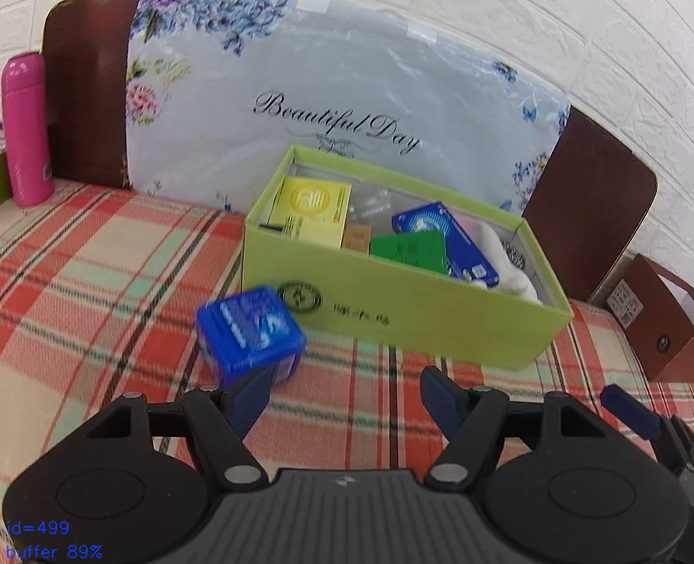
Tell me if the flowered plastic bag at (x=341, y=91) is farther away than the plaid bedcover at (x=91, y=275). Yes.
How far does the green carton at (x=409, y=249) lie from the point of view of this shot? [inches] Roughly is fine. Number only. 11
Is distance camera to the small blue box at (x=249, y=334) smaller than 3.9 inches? No.
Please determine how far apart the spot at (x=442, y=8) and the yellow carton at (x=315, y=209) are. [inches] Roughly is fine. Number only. 10
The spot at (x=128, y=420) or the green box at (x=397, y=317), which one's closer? spot at (x=128, y=420)
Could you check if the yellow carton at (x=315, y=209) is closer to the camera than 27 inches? Yes.
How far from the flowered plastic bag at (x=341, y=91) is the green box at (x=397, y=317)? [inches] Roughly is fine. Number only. 9
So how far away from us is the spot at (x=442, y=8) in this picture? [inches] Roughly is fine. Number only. 10
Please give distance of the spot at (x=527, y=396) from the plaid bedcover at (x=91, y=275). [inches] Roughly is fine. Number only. 17
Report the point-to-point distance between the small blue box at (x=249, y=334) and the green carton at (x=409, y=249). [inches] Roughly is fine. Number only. 6
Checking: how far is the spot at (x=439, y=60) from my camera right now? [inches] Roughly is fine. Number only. 11
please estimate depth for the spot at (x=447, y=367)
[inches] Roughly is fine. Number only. 12
